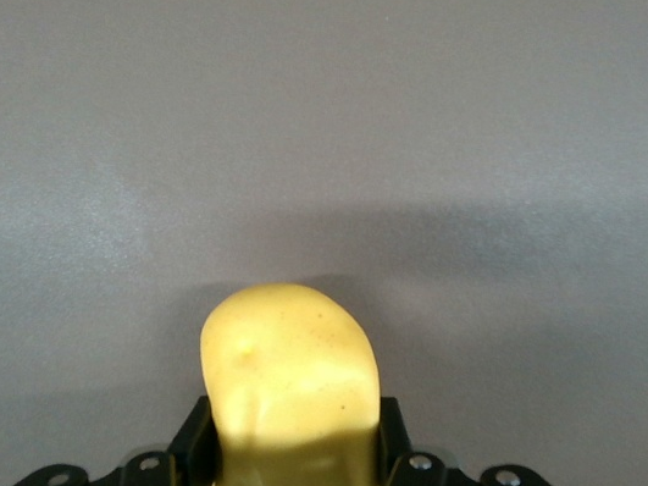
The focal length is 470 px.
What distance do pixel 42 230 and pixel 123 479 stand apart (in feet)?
0.381

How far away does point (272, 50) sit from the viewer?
18.9 centimetres

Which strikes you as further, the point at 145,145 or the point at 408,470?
the point at 145,145

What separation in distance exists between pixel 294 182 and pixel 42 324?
0.114 meters

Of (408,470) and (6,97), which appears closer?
(408,470)

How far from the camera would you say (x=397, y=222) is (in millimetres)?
193

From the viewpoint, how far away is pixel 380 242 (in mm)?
192

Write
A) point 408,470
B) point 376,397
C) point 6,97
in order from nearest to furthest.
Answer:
point 408,470 → point 376,397 → point 6,97

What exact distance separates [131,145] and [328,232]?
8.4cm

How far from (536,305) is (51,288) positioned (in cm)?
19.6

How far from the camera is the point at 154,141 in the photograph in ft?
0.613

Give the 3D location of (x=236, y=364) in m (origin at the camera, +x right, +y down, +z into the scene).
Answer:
(-0.025, 0.035, 0.136)

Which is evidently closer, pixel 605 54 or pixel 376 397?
pixel 376 397

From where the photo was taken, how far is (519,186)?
195 mm

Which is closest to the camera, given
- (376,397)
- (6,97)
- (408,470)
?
(408,470)

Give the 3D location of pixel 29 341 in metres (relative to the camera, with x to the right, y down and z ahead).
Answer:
(-0.115, 0.039, 0.184)

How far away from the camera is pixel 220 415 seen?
0.440 feet

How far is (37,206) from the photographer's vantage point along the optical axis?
184mm

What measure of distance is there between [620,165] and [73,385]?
0.241 meters

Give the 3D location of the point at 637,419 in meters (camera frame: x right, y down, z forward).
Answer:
(0.137, 0.077, 0.200)

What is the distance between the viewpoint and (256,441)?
5.07 inches

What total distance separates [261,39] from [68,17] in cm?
7.4

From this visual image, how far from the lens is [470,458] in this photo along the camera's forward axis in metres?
0.195
